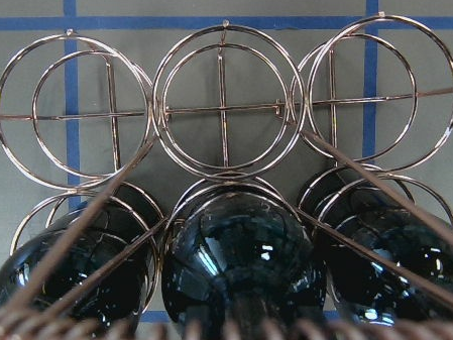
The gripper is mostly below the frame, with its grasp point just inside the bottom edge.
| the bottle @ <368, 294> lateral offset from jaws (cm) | right 5.9 |
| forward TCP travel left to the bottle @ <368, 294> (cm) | 6.3 |
